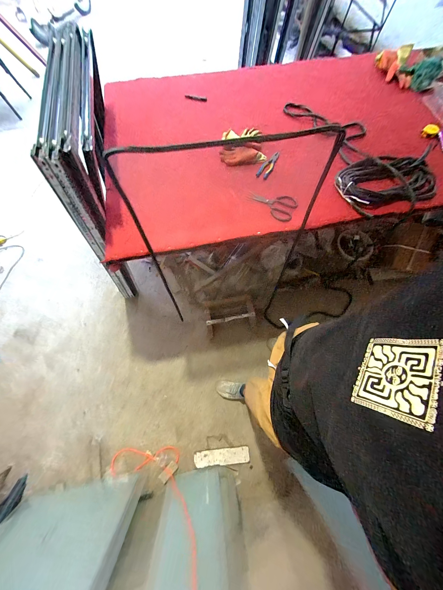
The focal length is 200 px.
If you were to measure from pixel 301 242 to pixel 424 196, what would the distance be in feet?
2.098

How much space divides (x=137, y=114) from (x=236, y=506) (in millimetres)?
2560

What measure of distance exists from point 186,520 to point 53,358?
53.67 inches

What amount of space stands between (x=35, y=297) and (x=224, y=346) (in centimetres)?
159.0

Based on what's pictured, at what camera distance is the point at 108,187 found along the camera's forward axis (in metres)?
0.928

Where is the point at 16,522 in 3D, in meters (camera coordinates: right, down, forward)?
(-1.257, 1.397, 1.221)

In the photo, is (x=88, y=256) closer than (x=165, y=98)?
No

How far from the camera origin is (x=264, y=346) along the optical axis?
155.3cm

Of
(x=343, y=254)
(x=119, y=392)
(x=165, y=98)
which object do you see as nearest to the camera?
(x=165, y=98)

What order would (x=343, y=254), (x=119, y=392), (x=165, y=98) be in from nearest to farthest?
(x=165, y=98) → (x=119, y=392) → (x=343, y=254)

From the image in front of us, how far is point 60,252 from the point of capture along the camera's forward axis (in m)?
1.805

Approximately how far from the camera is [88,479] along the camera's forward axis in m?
1.258

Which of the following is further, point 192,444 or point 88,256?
point 88,256

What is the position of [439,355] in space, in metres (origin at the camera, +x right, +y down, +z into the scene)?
(0.212, 0.058, 0.193)

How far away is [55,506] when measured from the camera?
4.351 feet

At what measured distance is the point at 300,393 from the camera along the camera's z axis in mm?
377

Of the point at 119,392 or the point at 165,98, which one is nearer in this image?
the point at 165,98

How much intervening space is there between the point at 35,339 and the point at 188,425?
1341mm

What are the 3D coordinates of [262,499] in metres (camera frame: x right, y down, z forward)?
(0.254, 1.254, 1.220)

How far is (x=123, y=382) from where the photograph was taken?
1.450 m

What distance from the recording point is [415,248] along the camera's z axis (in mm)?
1672

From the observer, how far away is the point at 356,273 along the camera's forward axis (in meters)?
1.748

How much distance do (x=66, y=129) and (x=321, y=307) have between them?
1.940 meters
